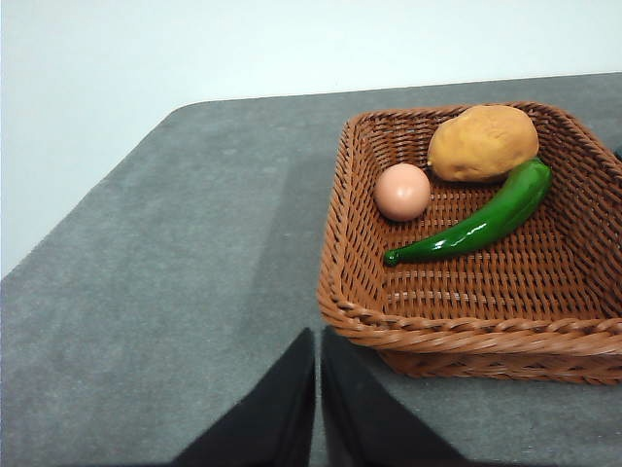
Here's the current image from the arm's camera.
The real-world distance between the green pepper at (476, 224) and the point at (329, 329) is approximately 21 centimetres.
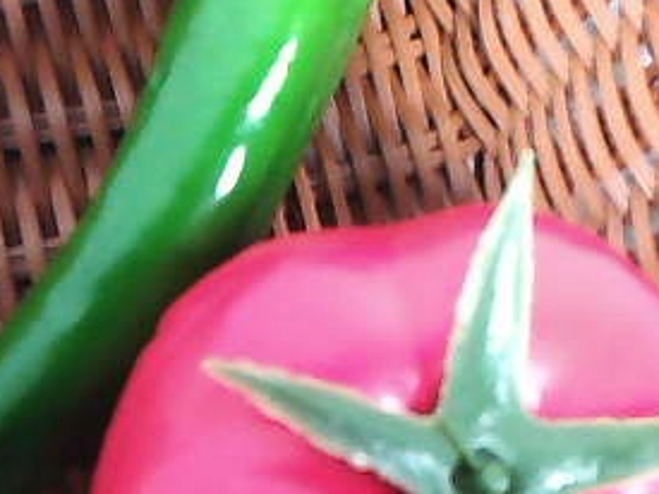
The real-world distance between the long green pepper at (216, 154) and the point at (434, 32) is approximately 6 centimetres.
